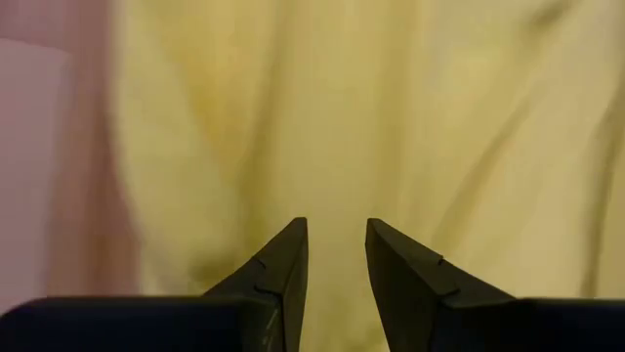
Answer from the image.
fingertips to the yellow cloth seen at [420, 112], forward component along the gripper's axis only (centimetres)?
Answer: The yellow cloth seen at [420, 112] is 6.7cm ahead.
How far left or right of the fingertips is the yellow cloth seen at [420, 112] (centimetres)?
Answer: Roughly 4.4cm to the right for the yellow cloth seen at [420, 112].
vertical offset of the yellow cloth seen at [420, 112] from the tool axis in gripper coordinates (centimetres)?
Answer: The up/down move of the end effector in its own frame that lines it up with the yellow cloth seen at [420, 112] is 3.2cm up.
